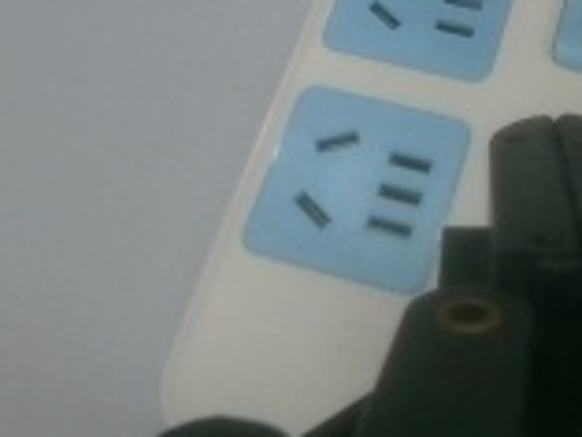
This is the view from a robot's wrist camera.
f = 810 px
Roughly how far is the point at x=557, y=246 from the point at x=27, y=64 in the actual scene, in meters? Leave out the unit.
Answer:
0.163
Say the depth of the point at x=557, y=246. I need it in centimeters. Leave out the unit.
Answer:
7.9
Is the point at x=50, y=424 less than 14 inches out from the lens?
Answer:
yep
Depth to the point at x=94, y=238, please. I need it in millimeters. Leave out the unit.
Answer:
191
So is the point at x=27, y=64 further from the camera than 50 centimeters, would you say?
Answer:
nope
